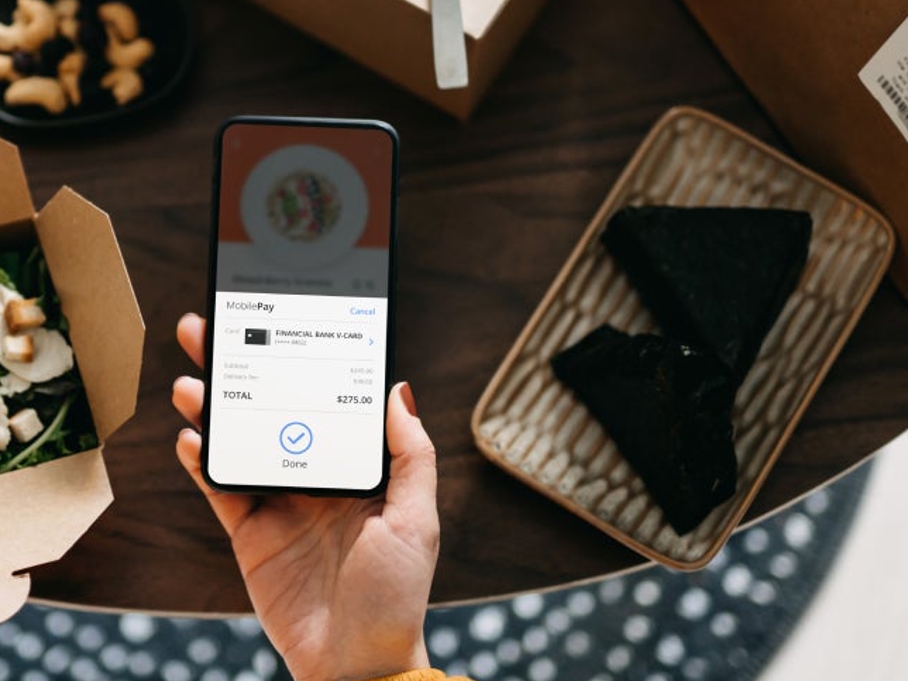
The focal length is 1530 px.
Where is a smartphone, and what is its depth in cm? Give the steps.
Pixel: (299, 306)
Edge pixels: (292, 489), (308, 117)
Apparent span = sqrt((308 - 292)**2 + (489 - 117)**2) = 372 px
Physical span ~ 16.1 cm
Depth = focal length * physical span / apparent span = 1530 * 16.1 / 372 = 66.2 cm
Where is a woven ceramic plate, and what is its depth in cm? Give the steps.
Pixel: (606, 295)
Edge pixels: (556, 501), (808, 172)
Apparent span = sqrt((808 - 556)**2 + (501 - 172)**2) = 414 px
Physical span ~ 18.9 cm
Depth = focal length * physical span / apparent span = 1530 * 18.9 / 414 = 69.8 cm
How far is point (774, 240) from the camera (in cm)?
69.0
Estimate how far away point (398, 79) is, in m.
0.751
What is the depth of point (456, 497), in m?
0.687
